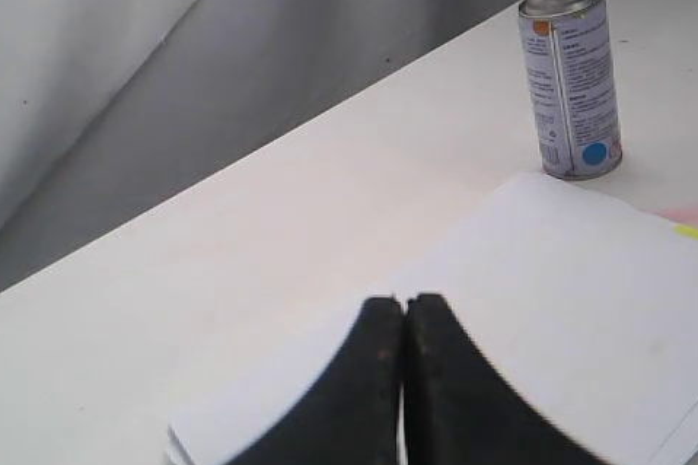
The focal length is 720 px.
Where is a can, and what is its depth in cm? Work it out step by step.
Pixel: (570, 86)
Opposite edges: (526, 71), (612, 60)
Size in the image = sqrt((612 - 526)^2 + (71 - 60)^2) = 87 px
True size: about 5.8 cm
Depth = focal length * true size / size in the image = 720 * 5.8 / 87 = 48.0 cm
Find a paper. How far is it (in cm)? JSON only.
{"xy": [576, 319], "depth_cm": 41.2}
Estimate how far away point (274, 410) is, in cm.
41.0
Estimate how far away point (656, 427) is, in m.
0.342
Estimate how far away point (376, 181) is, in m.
0.610
